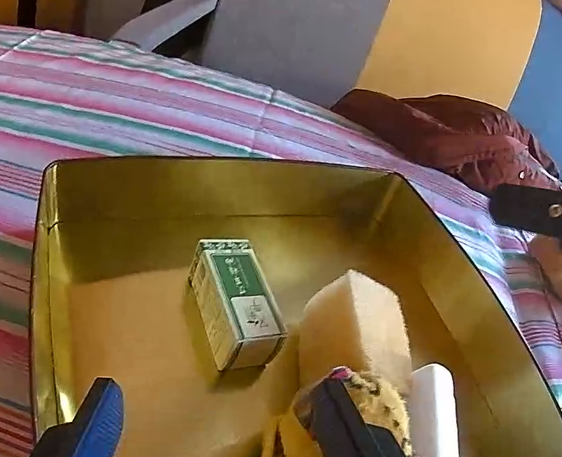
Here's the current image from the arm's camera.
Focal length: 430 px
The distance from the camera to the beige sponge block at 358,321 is 8.1 in.
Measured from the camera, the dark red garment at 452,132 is 18.3 in away.
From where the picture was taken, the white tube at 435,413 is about 7.0 in away.
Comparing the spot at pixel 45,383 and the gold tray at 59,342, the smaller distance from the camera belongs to the spot at pixel 45,383.
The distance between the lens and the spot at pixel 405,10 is 35.1 in.
